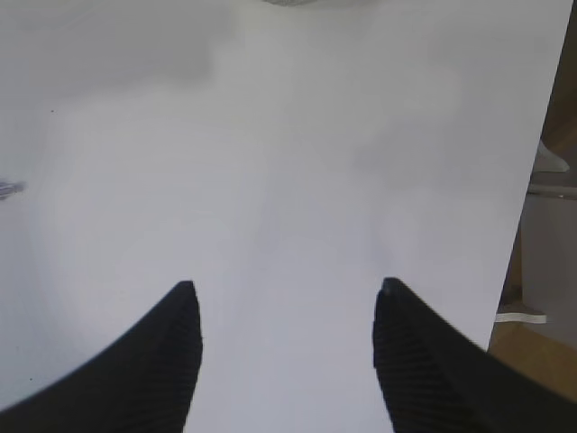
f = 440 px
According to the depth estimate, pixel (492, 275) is 43.7 cm from the camera.
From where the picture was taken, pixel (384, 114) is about 37.0 cm away.
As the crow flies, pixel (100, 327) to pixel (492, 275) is 35.4 cm.
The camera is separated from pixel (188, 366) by 10.5 cm.
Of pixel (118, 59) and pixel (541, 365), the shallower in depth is pixel (118, 59).
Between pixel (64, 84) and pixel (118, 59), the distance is 3.7 cm.
